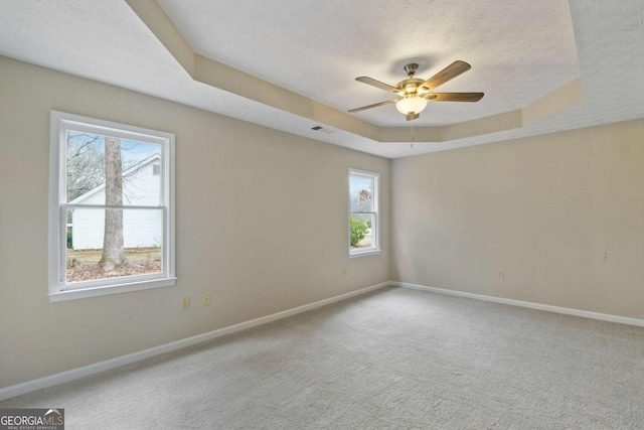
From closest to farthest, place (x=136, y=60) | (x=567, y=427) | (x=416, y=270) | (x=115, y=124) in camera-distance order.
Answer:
(x=567, y=427) < (x=136, y=60) < (x=115, y=124) < (x=416, y=270)

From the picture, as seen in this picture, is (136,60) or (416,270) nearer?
(136,60)

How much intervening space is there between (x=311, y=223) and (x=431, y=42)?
8.94 feet

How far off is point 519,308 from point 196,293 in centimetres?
436

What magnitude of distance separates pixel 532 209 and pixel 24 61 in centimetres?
578

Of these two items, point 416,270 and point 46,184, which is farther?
point 416,270

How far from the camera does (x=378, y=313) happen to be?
4.12 m

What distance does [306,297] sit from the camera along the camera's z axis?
4.35 meters

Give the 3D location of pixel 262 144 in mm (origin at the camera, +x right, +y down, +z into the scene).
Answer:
(-755, -888, 3805)

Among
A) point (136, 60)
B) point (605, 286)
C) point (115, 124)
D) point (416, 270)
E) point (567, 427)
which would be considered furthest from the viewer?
point (416, 270)

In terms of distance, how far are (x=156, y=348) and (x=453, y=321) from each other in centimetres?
335

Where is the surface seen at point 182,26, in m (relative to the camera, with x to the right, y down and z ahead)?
(-1.02, -1.38, 2.21)

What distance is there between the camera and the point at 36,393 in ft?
7.33

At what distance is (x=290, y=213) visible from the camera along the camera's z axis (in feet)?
13.6

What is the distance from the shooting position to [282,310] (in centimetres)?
401

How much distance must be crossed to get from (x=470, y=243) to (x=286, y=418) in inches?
161

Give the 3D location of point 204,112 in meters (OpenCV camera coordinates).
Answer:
(-1.27, -1.11, 3.28)

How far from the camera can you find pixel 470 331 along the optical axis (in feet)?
11.3

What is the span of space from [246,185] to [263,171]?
32 cm

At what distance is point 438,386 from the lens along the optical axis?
234 centimetres

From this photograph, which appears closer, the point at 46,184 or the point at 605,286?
the point at 46,184

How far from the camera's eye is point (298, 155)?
4.25 m

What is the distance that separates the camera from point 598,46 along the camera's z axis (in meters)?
2.07
